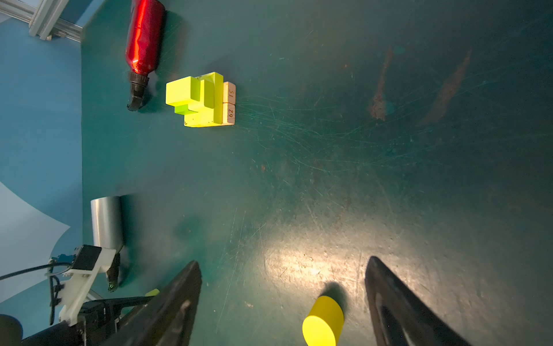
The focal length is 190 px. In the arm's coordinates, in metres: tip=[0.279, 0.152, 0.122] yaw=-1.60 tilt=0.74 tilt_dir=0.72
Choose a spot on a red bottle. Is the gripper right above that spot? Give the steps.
Red bottle: pixel (143, 67)
Going straight down, the gripper lands at: (336, 219)
Gap right in the picture: about -0.322 m
Gap up in the picture: about 0.211 m
Picture right, in the arm's axes = (cos(yaw), sin(yaw)) = (cos(-1.60), sin(-1.60)) = (-0.029, -1.000)
Picture up, in the arm's axes = (-sin(yaw), cos(yaw)) = (1.000, -0.029)
Move = gap right * picture right + gap up * picture up = -0.322 * (-0.029, -1.000) + 0.211 * (1.000, -0.029) = (0.220, 0.316) m
Goal = tip + move = (0.279, 0.152) + (0.220, 0.316) = (0.499, 0.468) m
Distance to move = sqrt(0.220^2 + 0.316^2) = 0.385 m
Lined up (within 0.02 m)? 0.385 >= 0.02, so no
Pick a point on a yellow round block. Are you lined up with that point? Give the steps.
Yellow round block: pixel (323, 322)
Going straight down, the gripper lands at: (336, 219)
Gap right in the picture: about -0.005 m
Gap up in the picture: about -0.076 m
Picture right, in the arm's axes = (cos(yaw), sin(yaw)) = (cos(-1.60), sin(-1.60)) = (-0.029, -1.000)
Picture up, in the arm's axes = (-sin(yaw), cos(yaw)) = (1.000, -0.029)
Move = gap right * picture right + gap up * picture up = -0.005 * (-0.029, -1.000) + (-0.076) * (1.000, -0.029) = (-0.076, 0.007) m
Goal = tip + move = (0.279, 0.152) + (-0.076, 0.007) = (0.203, 0.159) m
Distance to move = sqrt((-0.076)^2 + 0.007^2) = 0.076 m
Lined up (within 0.02 m)? 0.076 >= 0.02, so no
